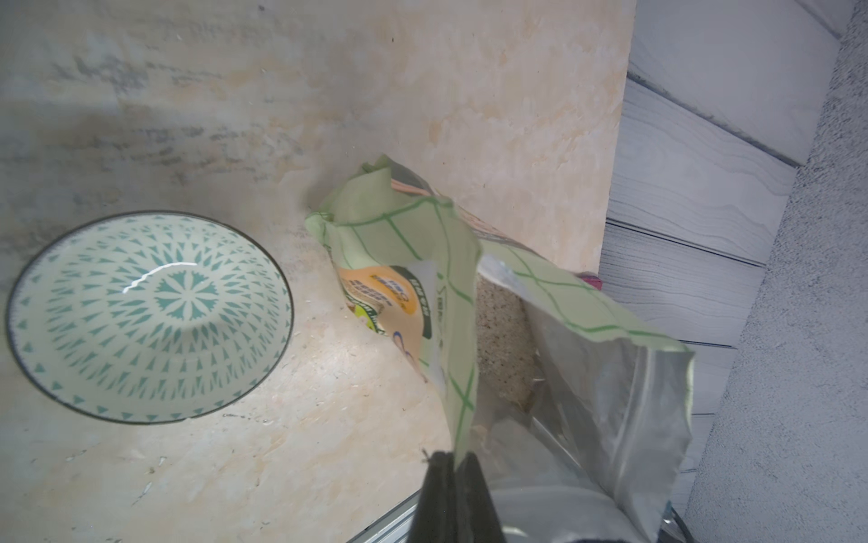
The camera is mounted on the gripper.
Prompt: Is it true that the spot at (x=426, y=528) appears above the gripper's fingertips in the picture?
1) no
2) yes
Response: 1

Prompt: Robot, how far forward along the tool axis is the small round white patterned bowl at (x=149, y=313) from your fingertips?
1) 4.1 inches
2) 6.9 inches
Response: 1

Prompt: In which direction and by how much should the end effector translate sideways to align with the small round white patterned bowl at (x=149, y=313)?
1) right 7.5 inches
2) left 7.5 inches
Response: 2

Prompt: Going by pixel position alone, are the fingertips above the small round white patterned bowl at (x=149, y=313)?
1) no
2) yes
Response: 1

